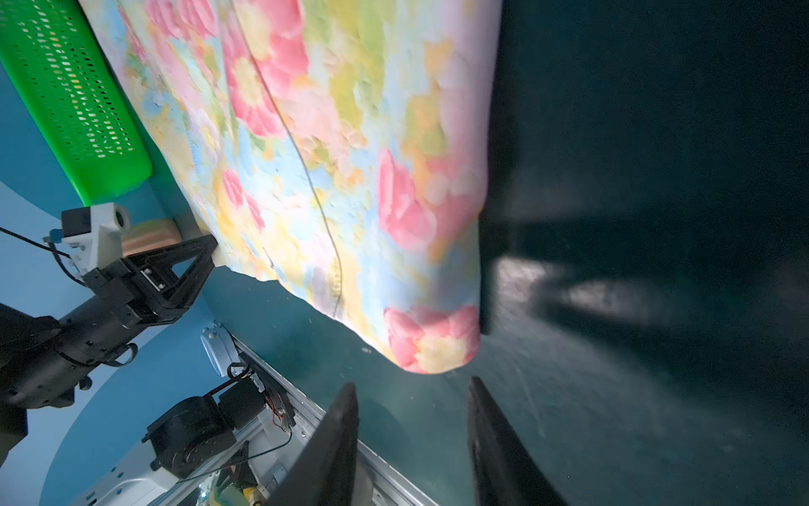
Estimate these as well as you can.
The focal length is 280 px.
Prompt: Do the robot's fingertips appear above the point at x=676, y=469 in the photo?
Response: yes

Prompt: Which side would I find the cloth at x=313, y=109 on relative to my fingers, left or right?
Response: left

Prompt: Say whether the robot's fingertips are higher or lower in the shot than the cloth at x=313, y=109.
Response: lower

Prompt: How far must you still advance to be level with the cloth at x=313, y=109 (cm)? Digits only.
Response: 6.3

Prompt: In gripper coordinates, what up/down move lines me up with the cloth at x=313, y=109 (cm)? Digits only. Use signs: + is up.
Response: 8.2

